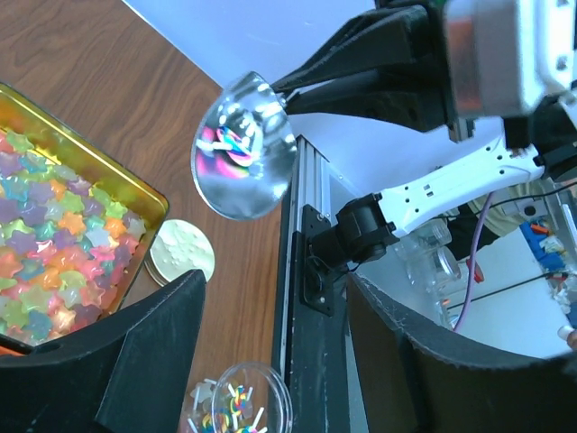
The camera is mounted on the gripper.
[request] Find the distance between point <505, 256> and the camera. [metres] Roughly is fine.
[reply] Point <505, 256> sits about 2.47 m away.
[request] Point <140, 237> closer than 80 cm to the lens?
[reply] Yes.
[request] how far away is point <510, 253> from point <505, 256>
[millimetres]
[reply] Estimated: 46 mm.
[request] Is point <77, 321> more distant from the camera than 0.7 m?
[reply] No.
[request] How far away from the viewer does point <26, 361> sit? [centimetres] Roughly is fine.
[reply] Close to 6 cm.
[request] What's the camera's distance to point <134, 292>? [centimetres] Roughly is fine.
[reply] Somewhere near 33 cm.
